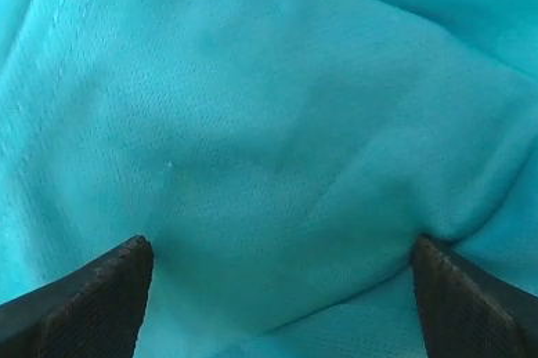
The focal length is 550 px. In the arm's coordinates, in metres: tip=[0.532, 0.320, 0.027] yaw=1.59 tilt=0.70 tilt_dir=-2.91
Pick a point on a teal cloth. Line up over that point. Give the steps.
Teal cloth: at (280, 60)
Where the gripper would land: (280, 247)
Error right in the image ≈ 0.001 m
Error up in the image ≈ 0.050 m
Image right, in the arm's axes = (cos(yaw), sin(yaw)) = (cos(1.59), sin(1.59)) = (-0.019, 1.000)
Image up, in the arm's axes = (-sin(yaw), cos(yaw)) = (-1.000, -0.019)
Move = error right × image right + error up × image up = 0.001 × (-0.019, 1.000) + 0.050 × (-1.000, -0.019) = (-0.050, 0.000) m
New position = tip + move = (0.532, 0.320) + (-0.050, 0.000) = (0.482, 0.320) m
Distance to move = √((-0.050)² + 0.000²) = 0.050 m
Lined up already (within 0.02 m)? 0.050 ≥ 0.02, so no
